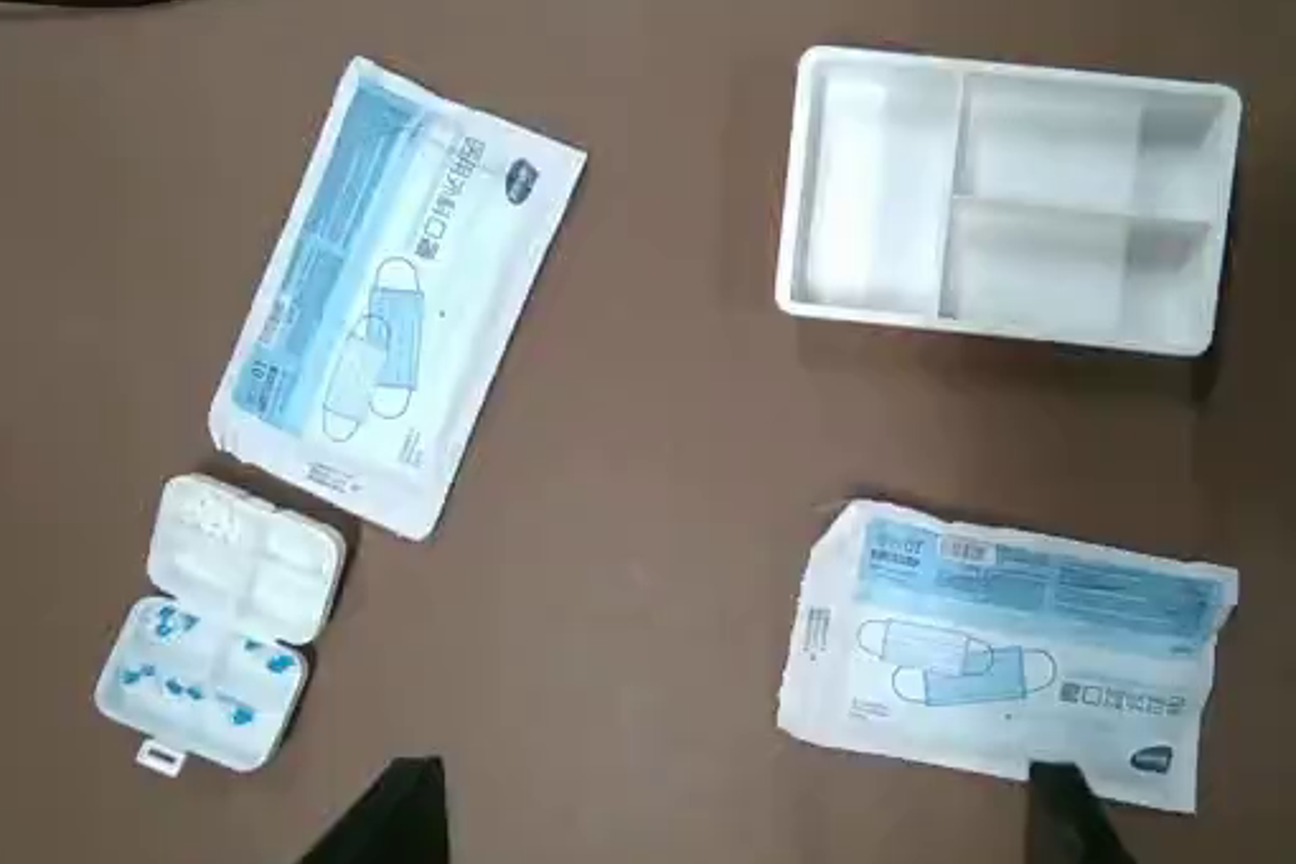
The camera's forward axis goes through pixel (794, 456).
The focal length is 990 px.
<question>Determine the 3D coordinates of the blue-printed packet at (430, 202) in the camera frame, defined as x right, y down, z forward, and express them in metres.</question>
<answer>(-0.207, -0.145, 0.560)</answer>
